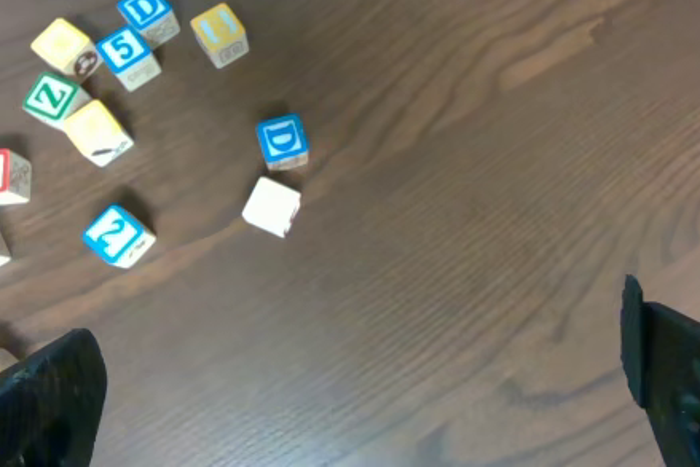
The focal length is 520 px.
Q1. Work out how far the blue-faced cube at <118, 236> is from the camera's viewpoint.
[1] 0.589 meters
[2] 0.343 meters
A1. [2]

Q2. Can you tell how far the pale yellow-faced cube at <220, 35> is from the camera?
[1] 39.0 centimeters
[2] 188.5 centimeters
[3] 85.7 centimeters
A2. [1]

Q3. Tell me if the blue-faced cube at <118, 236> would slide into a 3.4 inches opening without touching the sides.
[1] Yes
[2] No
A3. [1]

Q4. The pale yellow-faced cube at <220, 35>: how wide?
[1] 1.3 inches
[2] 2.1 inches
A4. [1]

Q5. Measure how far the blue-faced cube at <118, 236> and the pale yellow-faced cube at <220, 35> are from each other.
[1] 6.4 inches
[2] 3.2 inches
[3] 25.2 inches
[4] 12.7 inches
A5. [1]

